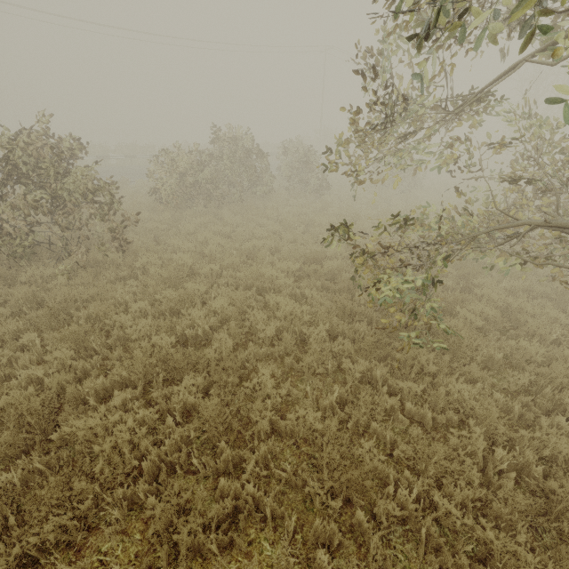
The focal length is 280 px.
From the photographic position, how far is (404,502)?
3199 millimetres

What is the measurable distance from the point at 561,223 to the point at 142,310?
7.28 metres

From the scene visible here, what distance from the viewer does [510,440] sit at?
13.0ft

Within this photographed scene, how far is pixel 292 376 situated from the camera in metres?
5.03

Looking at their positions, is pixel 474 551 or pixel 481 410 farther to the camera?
pixel 481 410

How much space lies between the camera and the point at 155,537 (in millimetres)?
2832

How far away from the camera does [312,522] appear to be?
10.5ft

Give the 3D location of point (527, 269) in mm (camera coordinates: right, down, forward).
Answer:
(3913, -236, 4578)

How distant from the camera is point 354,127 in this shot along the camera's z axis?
523 centimetres

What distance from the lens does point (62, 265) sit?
7.26 m

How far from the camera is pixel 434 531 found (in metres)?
2.89

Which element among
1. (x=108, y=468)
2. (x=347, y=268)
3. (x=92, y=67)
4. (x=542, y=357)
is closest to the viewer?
(x=108, y=468)

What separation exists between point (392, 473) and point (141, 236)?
10.1m

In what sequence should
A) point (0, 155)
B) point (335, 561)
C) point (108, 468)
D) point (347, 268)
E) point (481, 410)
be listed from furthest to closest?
point (0, 155), point (347, 268), point (481, 410), point (108, 468), point (335, 561)

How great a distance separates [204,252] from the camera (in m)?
9.21

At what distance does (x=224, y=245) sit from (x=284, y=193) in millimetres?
7895

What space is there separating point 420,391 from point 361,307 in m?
2.32

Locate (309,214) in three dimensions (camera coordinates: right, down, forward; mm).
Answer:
(1150, -3168, 12914)

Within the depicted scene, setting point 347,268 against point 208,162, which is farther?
point 208,162

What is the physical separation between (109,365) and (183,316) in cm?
161

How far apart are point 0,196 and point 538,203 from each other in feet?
74.5

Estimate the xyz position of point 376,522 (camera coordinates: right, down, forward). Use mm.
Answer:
(1038, 2683, 3209)
